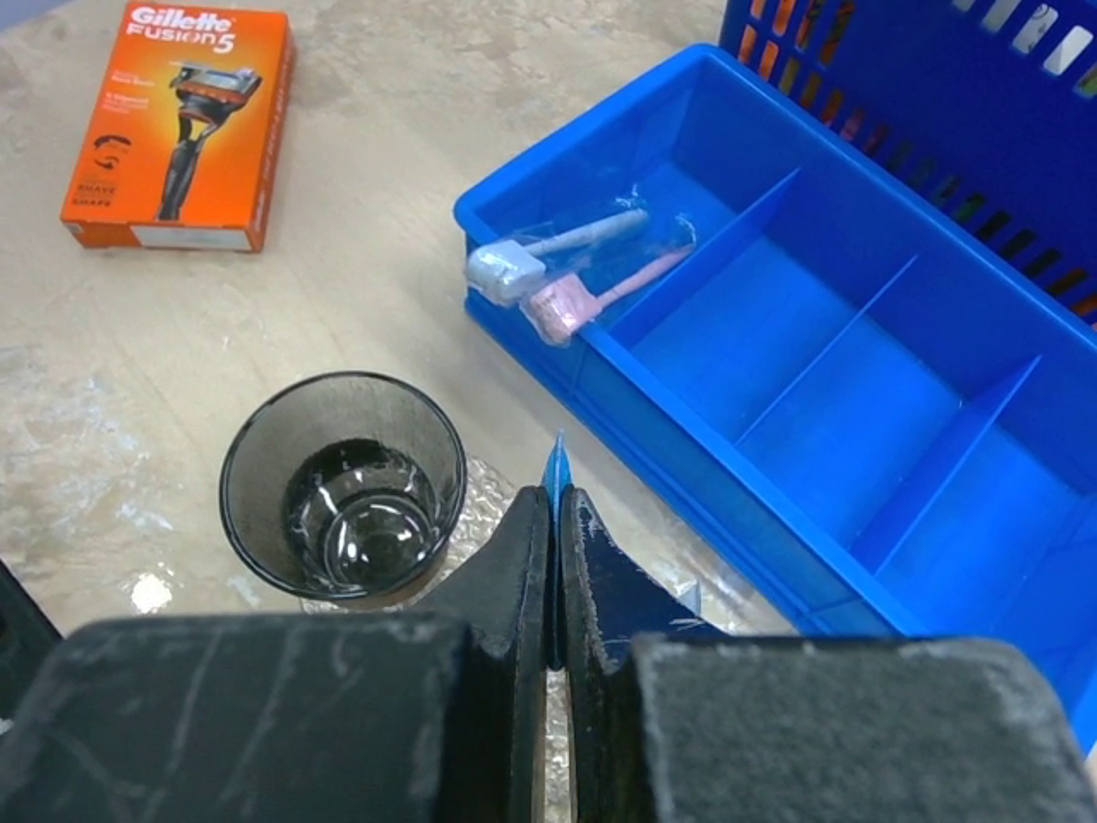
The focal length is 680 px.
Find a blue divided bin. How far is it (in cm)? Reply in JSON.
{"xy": [859, 403], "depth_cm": 39.4}
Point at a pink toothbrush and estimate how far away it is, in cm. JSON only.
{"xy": [557, 309], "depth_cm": 26.9}
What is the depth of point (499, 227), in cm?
34.6
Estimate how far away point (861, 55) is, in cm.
34.5
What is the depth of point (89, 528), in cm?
32.0
